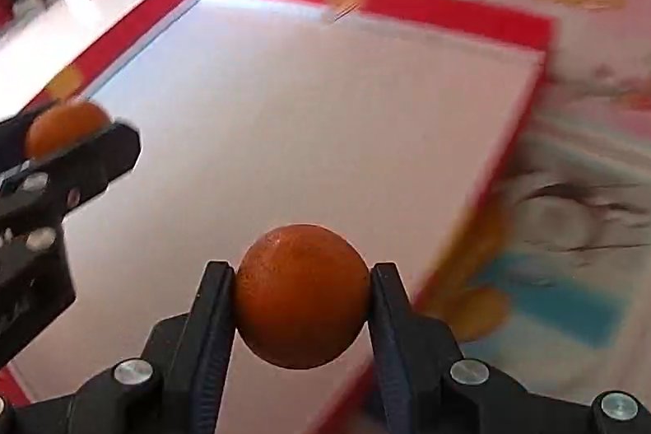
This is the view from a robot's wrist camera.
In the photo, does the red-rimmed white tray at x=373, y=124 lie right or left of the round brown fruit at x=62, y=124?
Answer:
right
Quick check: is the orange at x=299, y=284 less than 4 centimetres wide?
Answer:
yes
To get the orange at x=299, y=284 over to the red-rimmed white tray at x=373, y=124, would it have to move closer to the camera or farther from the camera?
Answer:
farther
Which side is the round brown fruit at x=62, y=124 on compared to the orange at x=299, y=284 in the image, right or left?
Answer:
left
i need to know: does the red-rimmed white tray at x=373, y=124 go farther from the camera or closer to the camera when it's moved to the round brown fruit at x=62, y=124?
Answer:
closer
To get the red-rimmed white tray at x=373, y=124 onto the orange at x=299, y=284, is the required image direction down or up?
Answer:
down
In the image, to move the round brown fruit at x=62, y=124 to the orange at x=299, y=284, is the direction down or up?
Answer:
down
